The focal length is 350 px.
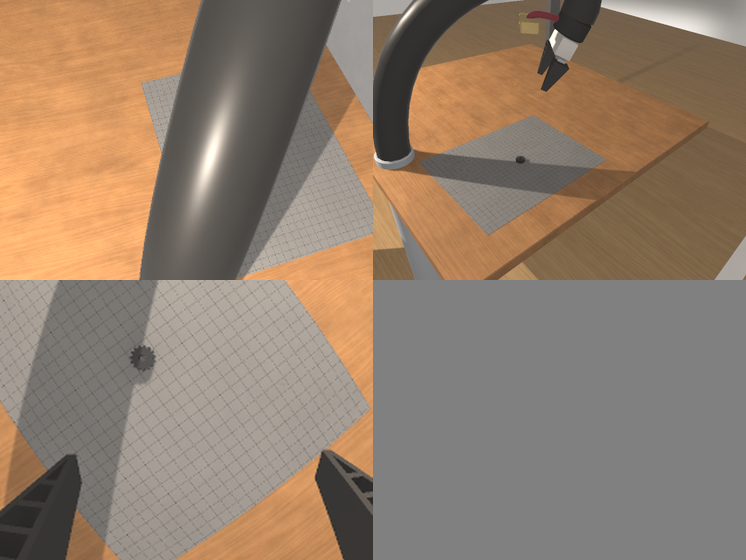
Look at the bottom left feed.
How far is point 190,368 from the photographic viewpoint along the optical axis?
1.076 ft

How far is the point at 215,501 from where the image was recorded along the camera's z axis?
344 mm

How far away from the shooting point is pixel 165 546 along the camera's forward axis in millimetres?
348

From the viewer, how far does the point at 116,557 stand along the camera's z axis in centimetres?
34.7

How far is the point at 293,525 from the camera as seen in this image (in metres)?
0.352

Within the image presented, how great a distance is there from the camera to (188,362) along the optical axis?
0.327 meters

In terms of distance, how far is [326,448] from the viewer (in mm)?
344
